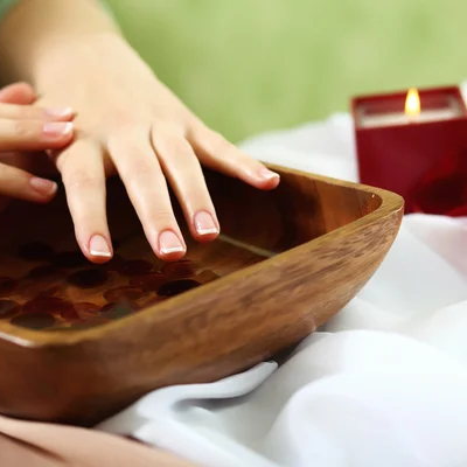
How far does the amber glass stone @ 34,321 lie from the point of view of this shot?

Approx. 59.1 centimeters.

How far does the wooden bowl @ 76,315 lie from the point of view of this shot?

Approx. 59.9 centimeters.

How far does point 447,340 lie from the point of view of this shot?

Approx. 57.7 centimeters.

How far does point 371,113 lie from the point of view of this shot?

Approx. 81.5 centimeters.

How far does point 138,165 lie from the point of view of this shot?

Approx. 64.9 centimeters.

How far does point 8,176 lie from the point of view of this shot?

Approx. 67.6 centimeters.

